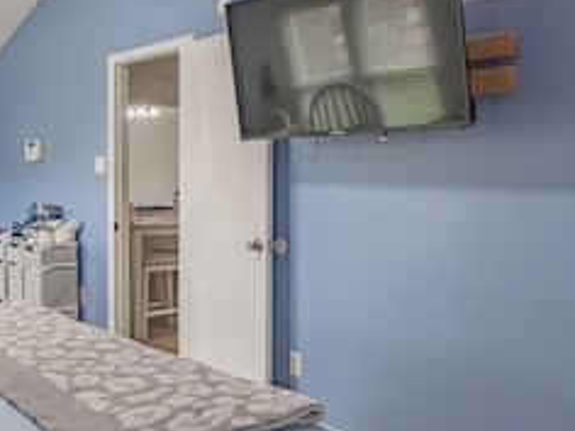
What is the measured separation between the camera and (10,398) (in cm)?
166

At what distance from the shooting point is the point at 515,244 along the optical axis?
2804 millimetres

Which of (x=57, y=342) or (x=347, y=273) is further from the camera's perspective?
(x=347, y=273)

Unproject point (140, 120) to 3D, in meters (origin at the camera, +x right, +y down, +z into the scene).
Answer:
(-1.21, -0.78, 5.74)

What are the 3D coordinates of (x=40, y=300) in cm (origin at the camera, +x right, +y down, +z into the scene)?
(-160, 56, 448)

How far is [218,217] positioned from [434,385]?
4.18 feet

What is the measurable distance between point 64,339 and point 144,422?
2.26 feet

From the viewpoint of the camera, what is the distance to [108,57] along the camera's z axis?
14.3 ft

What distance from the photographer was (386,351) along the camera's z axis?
317 cm

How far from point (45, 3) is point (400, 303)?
3.39 m

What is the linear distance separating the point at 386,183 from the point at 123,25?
208cm

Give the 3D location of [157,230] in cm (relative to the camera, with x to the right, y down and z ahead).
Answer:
(-92, 10, 497)

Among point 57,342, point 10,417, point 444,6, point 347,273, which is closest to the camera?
point 10,417

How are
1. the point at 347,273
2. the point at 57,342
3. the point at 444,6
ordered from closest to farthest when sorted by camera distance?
the point at 57,342 < the point at 444,6 < the point at 347,273

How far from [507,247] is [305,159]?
96cm

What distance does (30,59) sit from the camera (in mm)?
5091

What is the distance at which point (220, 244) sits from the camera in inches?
145

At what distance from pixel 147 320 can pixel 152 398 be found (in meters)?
3.58

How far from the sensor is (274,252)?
3.51m

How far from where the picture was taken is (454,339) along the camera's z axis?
117 inches

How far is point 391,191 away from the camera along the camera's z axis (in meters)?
3.11

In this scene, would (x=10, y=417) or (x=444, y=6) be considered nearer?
(x=10, y=417)

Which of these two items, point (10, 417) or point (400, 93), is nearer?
point (10, 417)
